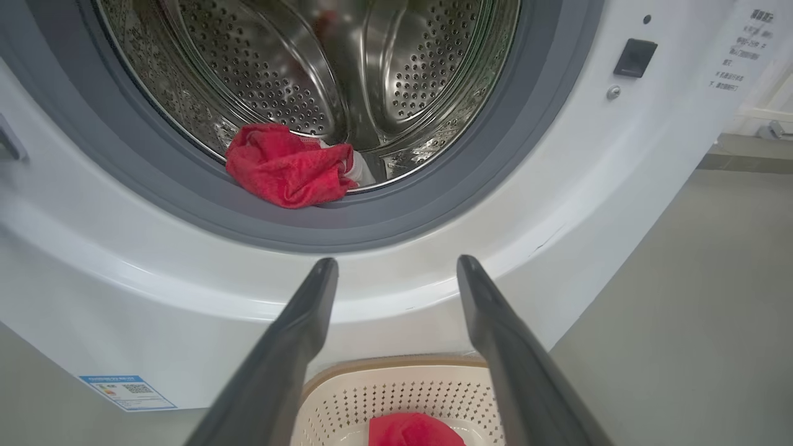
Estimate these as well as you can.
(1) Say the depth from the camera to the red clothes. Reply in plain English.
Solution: The camera is 265 millimeters from the red clothes.
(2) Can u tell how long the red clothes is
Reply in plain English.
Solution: Around 122 millimeters long.
